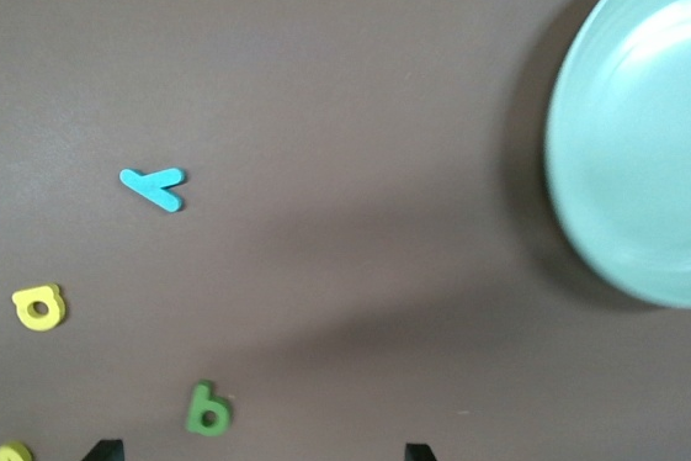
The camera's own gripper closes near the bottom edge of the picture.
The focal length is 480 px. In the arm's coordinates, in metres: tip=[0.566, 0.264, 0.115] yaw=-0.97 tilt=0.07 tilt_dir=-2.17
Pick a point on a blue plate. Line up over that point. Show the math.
Blue plate: at (618, 130)
Where the gripper would land: (274, 341)
Offset right in the picture ~ 0.194 m
Offset up in the picture ~ 0.122 m
Picture right, in the arm's axes = (cos(yaw), sin(yaw)) = (cos(-0.97), sin(-0.97)) = (0.565, -0.825)
Picture up, in the arm's axes = (-sin(yaw), cos(yaw)) = (0.825, 0.565)
Move = offset right * picture right + offset up * picture up = 0.194 * (0.565, -0.825) + 0.122 * (0.825, 0.565) = (0.210, -0.091) m
Goal = tip + move = (0.566, 0.264) + (0.210, -0.091) = (0.776, 0.173) m
Length of the move = sqrt(0.210**2 + (-0.091)**2) = 0.229 m
Lined up before the move (within 0.02 m)? 0.229 >= 0.02, so no
